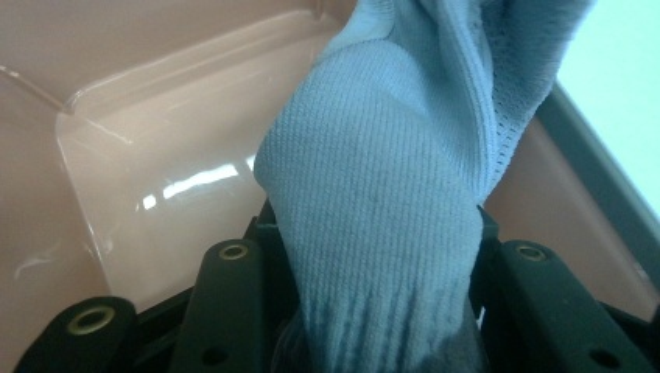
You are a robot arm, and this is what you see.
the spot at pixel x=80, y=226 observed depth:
16.6 centimeters
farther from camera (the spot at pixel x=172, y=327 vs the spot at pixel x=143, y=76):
the spot at pixel x=143, y=76
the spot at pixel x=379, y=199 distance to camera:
7.1 centimeters
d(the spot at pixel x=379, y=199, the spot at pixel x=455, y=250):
1.9 centimeters
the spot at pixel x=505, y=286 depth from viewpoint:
6.8 centimeters
